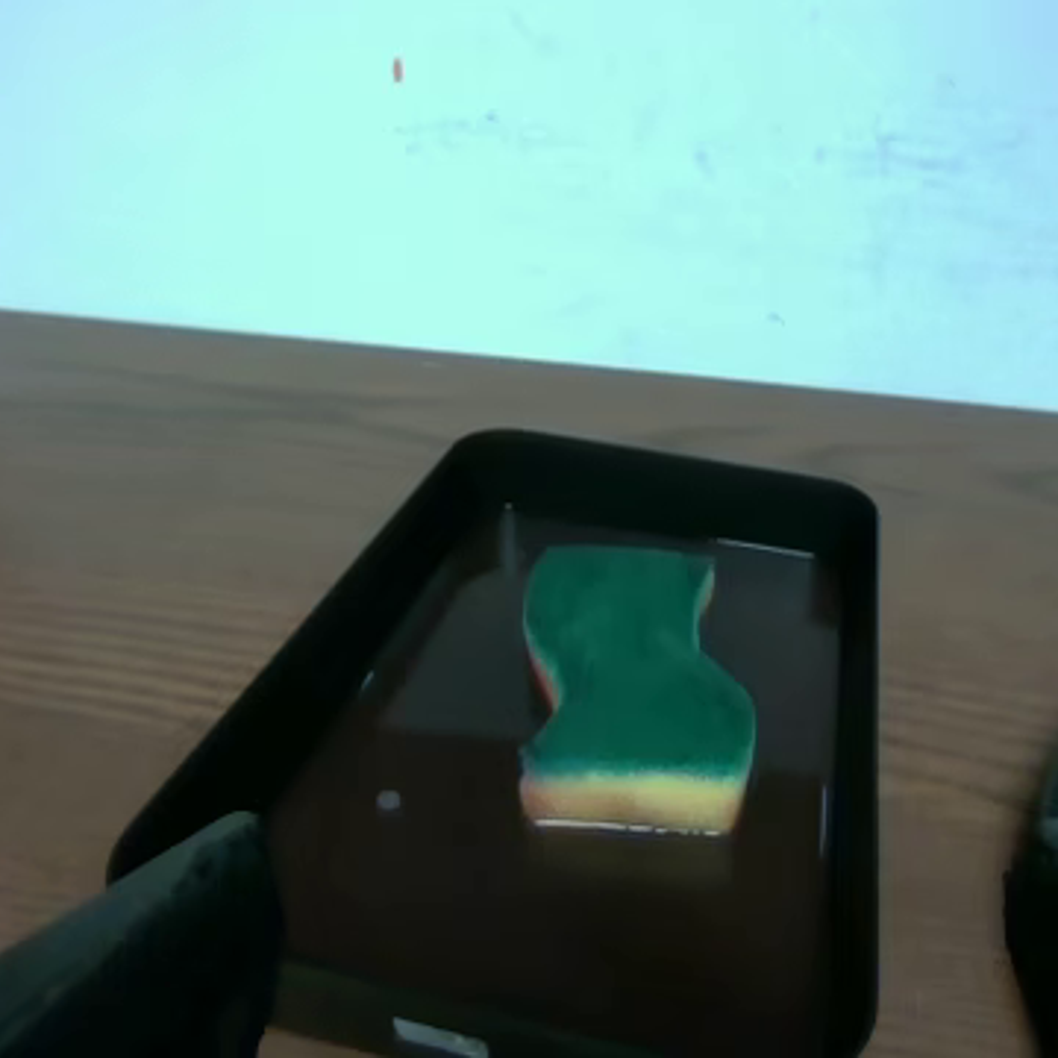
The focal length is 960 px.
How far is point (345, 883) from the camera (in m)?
0.276
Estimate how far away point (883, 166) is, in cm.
52.8
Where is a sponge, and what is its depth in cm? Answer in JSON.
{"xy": [636, 759], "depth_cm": 28.6}
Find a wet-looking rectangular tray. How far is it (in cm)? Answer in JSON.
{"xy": [501, 936], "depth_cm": 26.5}
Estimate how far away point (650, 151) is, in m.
0.535
